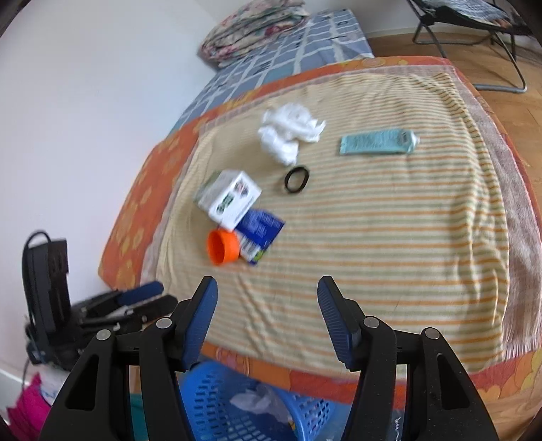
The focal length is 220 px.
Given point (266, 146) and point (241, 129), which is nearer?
point (266, 146)

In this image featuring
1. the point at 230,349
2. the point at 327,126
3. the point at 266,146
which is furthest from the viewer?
the point at 327,126

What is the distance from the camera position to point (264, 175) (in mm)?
326

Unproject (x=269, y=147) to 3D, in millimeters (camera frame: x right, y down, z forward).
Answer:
(-1, -95, 274)

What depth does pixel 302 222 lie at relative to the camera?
25.6cm

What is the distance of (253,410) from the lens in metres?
0.342

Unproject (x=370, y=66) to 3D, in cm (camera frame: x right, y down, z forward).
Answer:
(22.7, -35.0, 36.6)

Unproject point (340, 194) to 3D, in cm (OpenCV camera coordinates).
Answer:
(8.2, -3.1, 24.6)

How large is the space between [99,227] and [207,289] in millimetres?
908

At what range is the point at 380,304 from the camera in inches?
6.79

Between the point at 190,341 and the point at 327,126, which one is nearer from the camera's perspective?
the point at 190,341

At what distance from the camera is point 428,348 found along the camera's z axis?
0.052 m

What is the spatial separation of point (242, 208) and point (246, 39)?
4.355 feet

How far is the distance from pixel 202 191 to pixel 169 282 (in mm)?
169

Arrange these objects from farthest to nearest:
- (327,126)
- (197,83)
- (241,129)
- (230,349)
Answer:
(197,83), (241,129), (327,126), (230,349)

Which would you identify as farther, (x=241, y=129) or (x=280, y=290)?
(x=241, y=129)

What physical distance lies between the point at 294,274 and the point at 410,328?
13.5cm

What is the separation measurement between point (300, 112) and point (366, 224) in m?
0.182

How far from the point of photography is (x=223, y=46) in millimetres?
1047

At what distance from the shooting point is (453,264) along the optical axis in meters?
0.147

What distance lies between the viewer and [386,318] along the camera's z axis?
0.538ft

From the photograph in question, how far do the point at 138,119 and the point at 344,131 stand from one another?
0.997 metres

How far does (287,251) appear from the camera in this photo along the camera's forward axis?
246 millimetres
